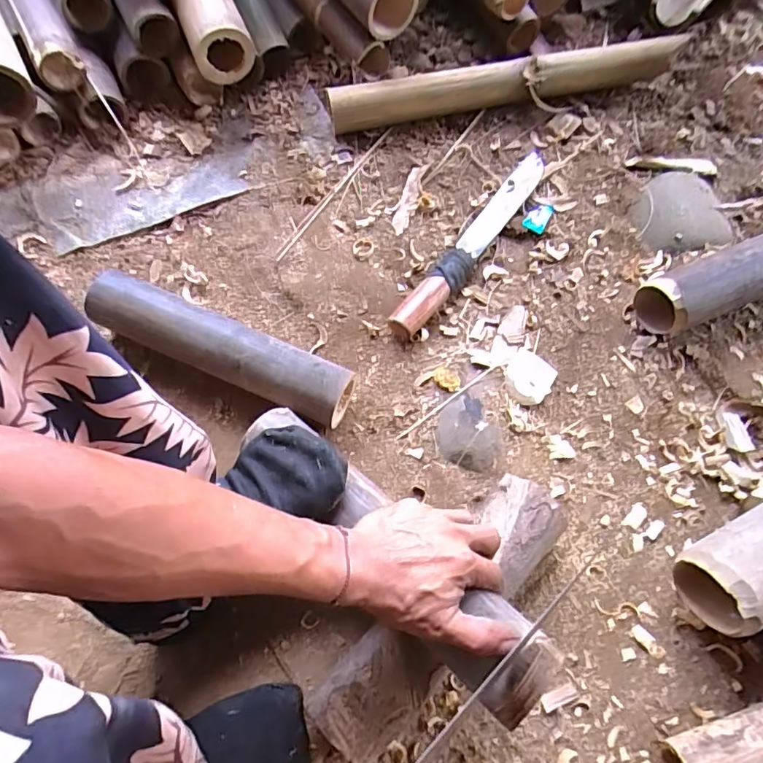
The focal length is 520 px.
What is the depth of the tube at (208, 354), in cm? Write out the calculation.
Opposite edges: (89, 286), (349, 403)
Physical size ≈ 31.0 cm
Size in the image = √((349 - 89)² + (403 - 286)²) = 285 px
Depth = focal length · physical size / size in the image = 520 · 31.0 / 285 = 56.6 cm
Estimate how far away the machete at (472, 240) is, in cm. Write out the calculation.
Opposite edges: (543, 163), (397, 336)
Physical size ≈ 29.0 cm
Size in the image = √((543 - 397)² + (336 - 163)²) = 226 px
Depth = focal length · physical size / size in the image = 520 · 29.0 / 226 = 66.7 cm
